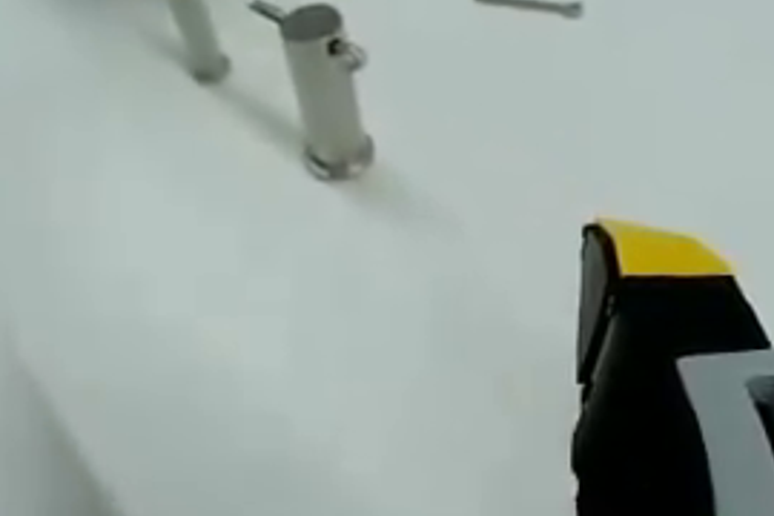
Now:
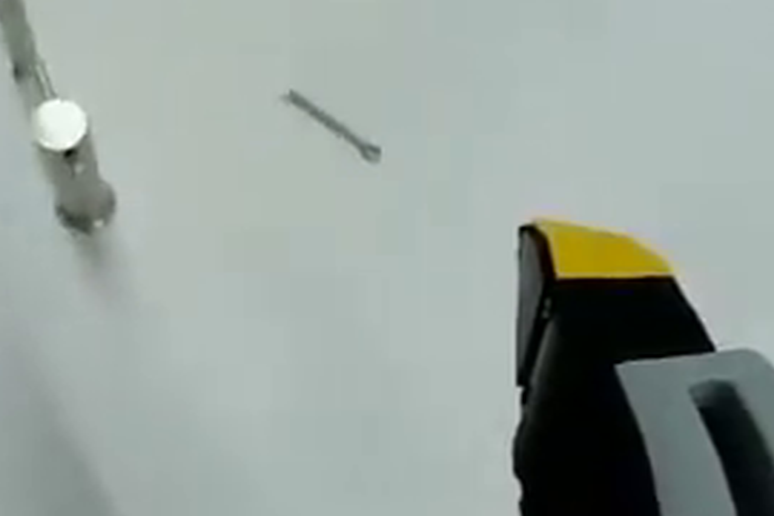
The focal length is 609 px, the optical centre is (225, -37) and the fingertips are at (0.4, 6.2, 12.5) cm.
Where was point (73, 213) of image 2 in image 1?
[327, 161]
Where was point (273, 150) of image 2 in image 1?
[489, 39]
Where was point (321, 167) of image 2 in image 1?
[534, 38]
